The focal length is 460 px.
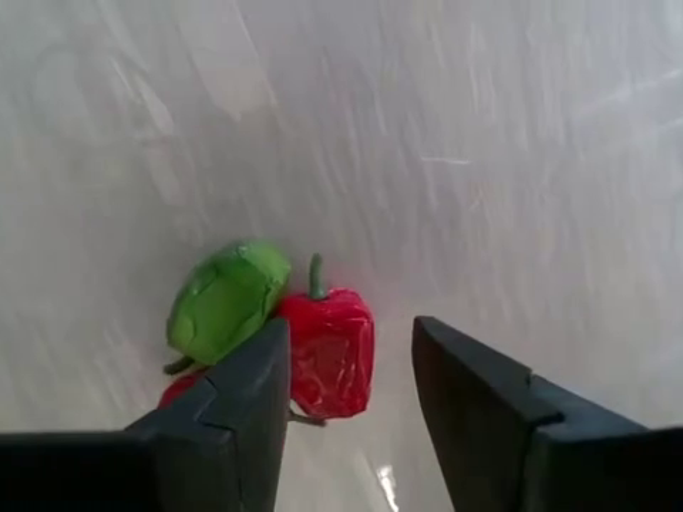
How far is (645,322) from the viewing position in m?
0.16

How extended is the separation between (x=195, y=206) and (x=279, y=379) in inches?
2.73

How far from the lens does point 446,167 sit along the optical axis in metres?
0.14

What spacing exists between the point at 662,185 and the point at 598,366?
0.203ft

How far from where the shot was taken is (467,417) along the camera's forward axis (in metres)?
0.08

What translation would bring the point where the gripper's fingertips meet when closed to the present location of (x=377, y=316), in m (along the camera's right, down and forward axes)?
(0.007, 0.000, 0.037)

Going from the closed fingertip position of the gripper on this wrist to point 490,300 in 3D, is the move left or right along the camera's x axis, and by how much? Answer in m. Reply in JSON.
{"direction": "right", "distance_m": 0.043}

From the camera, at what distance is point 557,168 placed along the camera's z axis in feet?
0.47

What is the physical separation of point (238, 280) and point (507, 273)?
0.278ft

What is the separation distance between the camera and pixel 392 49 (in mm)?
131

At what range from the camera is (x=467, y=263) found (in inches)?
5.78

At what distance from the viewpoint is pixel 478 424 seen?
7.5cm

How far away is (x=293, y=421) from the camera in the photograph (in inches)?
5.92

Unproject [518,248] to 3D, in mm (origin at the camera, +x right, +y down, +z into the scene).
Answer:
(55, -2, 148)

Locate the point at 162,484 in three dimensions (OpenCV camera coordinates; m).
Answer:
(-0.014, 0.017, 0.034)

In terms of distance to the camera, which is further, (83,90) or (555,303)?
(555,303)

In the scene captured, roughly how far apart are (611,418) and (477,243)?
8.6cm

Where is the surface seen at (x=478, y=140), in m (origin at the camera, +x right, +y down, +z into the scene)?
(0.041, -0.034, 0.140)

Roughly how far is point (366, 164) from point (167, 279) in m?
0.07

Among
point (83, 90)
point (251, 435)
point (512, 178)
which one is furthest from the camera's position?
point (512, 178)

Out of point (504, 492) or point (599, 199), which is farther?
point (599, 199)

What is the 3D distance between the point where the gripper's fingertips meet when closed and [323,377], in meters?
0.02

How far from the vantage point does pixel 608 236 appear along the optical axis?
0.496ft

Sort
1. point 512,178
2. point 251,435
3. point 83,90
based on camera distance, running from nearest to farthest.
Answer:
point 251,435, point 83,90, point 512,178

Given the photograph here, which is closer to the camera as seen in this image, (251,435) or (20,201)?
(251,435)

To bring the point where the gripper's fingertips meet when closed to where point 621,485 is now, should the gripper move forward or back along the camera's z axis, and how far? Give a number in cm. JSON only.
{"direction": "back", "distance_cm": 6.2}

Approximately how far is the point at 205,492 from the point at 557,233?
0.445 ft
